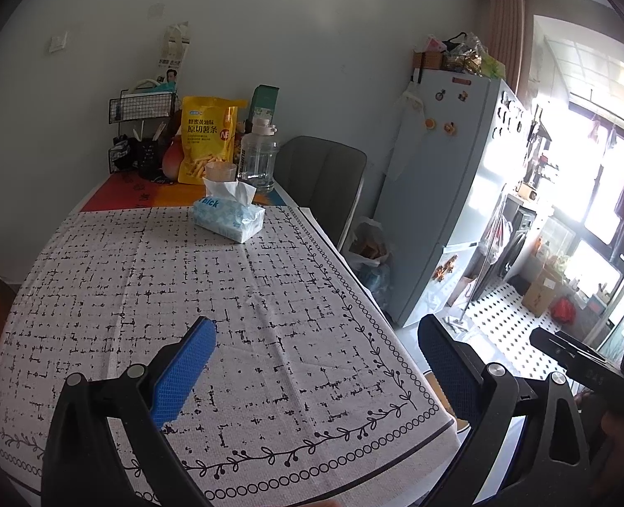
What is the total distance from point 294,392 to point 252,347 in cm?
8.3

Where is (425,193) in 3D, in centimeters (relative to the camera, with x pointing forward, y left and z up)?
(116.1, -56.6, 29.7)

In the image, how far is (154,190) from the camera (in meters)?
0.65

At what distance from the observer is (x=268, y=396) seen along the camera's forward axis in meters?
0.26

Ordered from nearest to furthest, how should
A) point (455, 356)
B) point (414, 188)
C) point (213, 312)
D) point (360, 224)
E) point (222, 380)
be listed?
point (455, 356) → point (222, 380) → point (213, 312) → point (414, 188) → point (360, 224)

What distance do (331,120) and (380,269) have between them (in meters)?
0.79

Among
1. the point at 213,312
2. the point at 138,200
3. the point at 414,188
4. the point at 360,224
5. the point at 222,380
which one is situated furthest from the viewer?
the point at 360,224

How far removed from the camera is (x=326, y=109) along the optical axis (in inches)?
41.72

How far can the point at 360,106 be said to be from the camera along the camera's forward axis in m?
1.10

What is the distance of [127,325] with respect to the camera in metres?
0.28

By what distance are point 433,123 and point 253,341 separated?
123.2 centimetres

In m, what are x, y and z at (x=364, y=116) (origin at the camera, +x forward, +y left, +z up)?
(1.140, -0.266, 0.692)

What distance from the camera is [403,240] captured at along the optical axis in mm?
1324

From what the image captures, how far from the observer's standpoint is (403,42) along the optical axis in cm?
94.8

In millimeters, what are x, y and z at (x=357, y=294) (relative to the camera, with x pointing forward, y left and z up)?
(451, -81, -74)

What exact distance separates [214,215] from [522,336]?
2.31 meters

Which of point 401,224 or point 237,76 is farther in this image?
point 401,224

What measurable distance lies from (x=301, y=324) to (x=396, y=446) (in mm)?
219

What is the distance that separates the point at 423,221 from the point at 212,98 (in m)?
1.08

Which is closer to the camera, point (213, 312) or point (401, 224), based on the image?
point (213, 312)

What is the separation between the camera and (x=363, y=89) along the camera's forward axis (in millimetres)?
1050

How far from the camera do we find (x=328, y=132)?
113.1cm

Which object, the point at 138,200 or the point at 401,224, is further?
the point at 401,224
